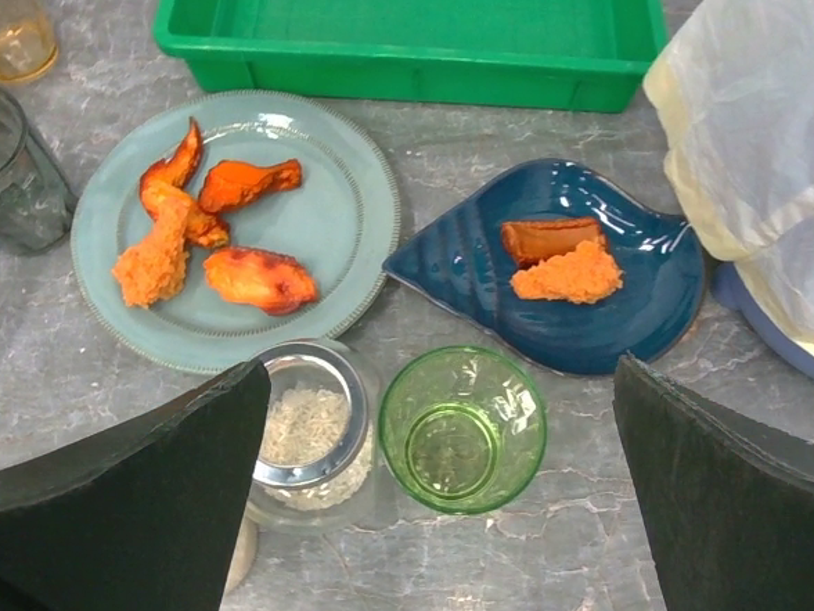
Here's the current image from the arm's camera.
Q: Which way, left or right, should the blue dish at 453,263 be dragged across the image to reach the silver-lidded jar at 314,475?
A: Left
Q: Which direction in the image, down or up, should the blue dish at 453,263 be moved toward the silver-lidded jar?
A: Down
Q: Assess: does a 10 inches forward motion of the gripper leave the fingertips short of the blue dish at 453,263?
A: No
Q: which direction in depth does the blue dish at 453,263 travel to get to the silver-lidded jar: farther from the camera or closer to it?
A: Closer
